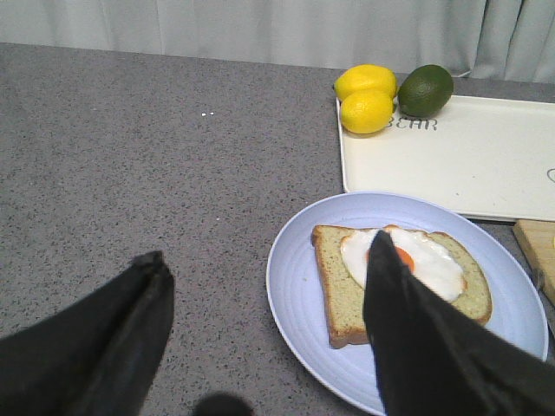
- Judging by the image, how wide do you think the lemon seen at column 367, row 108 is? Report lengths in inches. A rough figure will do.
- ~3 inches.
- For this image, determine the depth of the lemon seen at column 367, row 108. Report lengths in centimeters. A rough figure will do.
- ~54 centimeters.
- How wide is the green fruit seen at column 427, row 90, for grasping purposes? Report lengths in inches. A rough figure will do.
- ~3 inches.
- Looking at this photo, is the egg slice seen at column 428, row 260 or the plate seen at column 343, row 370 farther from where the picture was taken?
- The egg slice.
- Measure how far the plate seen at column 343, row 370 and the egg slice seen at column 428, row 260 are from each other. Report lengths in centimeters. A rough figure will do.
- ~12 centimeters.
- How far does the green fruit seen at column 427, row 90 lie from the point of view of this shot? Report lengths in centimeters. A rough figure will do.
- ~57 centimeters.
